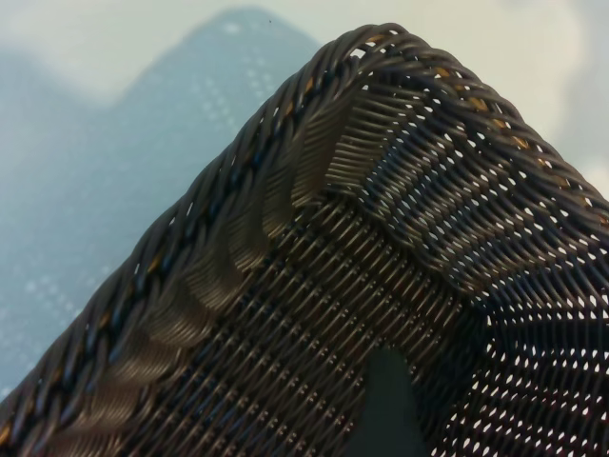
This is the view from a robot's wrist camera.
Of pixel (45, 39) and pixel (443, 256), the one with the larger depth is pixel (443, 256).
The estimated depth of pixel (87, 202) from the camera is 206mm.
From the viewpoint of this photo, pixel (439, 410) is 241mm away.
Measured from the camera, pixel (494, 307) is 250mm away.
